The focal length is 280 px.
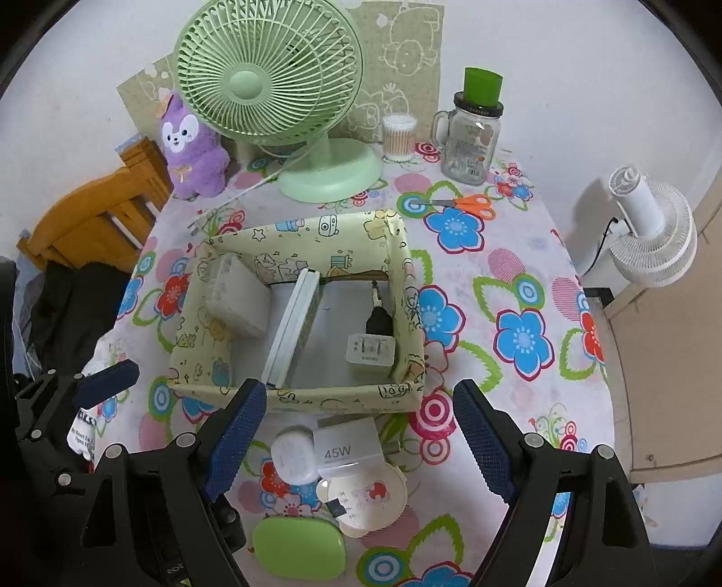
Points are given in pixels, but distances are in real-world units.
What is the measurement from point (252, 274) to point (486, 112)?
0.358 meters

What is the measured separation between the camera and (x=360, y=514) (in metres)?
0.202

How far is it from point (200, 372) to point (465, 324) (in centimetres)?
27.1

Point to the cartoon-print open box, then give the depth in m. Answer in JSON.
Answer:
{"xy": [289, 398], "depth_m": 0.170}

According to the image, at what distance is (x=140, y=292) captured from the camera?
0.351m

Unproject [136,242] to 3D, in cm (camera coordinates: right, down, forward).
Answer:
(-66.4, -19.7, 61.3)

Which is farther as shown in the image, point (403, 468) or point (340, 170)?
point (340, 170)

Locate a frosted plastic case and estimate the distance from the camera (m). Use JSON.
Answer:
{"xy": [237, 303], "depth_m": 0.242}

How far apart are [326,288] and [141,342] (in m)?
0.288

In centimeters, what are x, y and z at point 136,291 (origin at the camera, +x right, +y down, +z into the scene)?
(-37.3, -2.9, 35.4)

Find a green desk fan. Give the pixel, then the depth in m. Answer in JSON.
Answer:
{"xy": [271, 86], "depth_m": 0.192}

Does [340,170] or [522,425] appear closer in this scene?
[522,425]

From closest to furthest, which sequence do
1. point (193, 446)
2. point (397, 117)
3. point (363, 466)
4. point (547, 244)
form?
point (193, 446) → point (363, 466) → point (547, 244) → point (397, 117)

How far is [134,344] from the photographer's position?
309mm

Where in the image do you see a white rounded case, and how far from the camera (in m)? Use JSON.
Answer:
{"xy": [293, 458], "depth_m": 0.221}

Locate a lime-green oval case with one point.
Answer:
(300, 549)

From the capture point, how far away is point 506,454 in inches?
2.57

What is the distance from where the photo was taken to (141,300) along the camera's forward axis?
34.4 centimetres

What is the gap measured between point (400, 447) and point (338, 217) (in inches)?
8.60

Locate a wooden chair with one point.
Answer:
[90,212]

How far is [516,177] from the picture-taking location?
400 mm

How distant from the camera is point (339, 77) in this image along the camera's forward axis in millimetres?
198

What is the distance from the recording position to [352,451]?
0.209 metres
